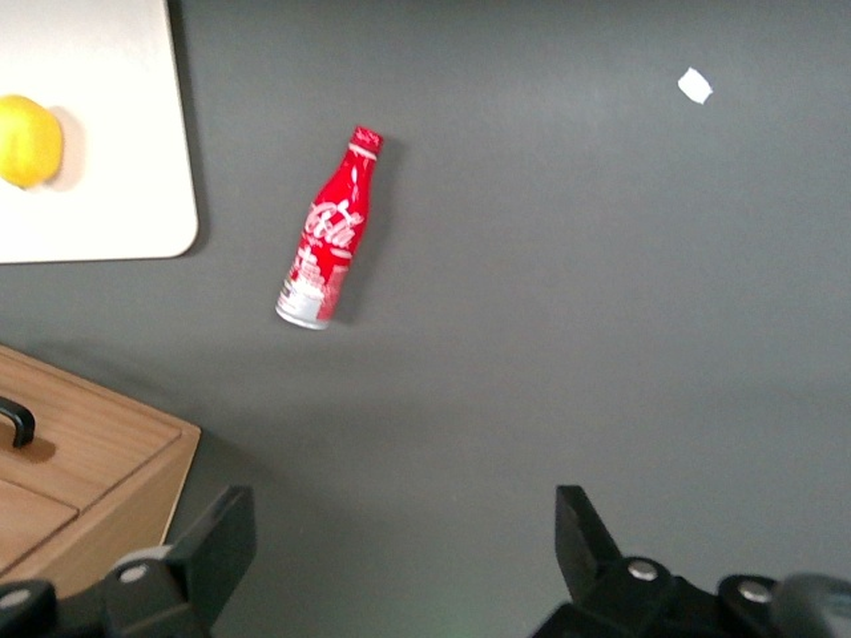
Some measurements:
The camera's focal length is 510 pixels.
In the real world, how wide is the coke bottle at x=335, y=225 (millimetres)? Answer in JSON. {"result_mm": 49}
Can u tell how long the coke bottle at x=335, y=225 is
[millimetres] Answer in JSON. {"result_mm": 187}
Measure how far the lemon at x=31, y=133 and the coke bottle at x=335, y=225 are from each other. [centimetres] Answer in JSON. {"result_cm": 29.3}
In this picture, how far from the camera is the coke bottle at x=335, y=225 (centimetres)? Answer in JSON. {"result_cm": 45.4}
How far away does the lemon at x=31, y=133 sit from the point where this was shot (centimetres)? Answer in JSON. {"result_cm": 46.3}
